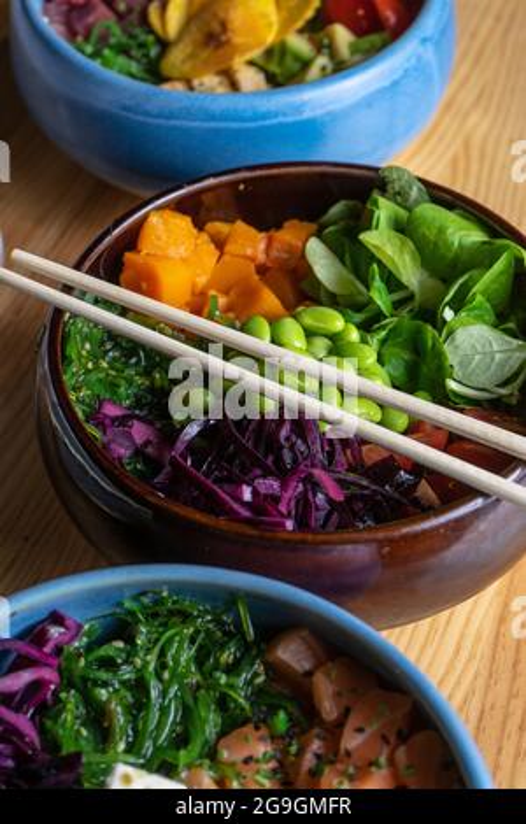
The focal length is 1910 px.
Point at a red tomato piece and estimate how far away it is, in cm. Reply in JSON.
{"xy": [479, 456], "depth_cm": 62.0}
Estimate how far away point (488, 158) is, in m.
0.814
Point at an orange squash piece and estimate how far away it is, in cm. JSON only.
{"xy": [158, 277], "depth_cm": 68.0}
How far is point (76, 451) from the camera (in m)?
0.605
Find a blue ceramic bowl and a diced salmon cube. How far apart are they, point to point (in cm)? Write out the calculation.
Blue ceramic bowl: at (267, 618), depth ≈ 57.7 cm
Diced salmon cube: at (376, 726), depth ≈ 55.0 cm
Difference across the image ≈ 4.2 cm
Depth difference = 57.7 - 55.0 = 2.7 cm
Distance = √(difference across the image² + depth difference²) = √(4.2² + 2.7²) = 5.0 cm
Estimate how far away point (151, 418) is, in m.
0.648
